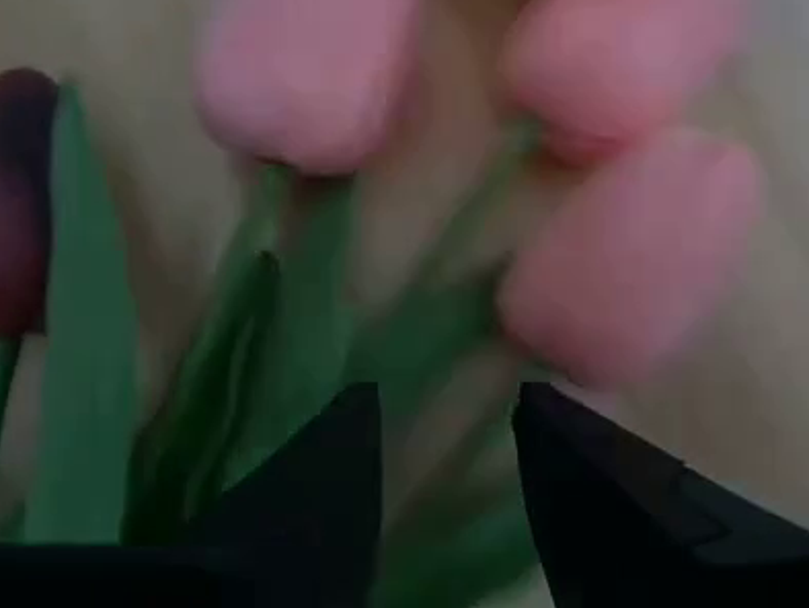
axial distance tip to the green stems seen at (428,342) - 1.9 cm.
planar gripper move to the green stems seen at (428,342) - Left: 0.4 cm, up: 0.3 cm.
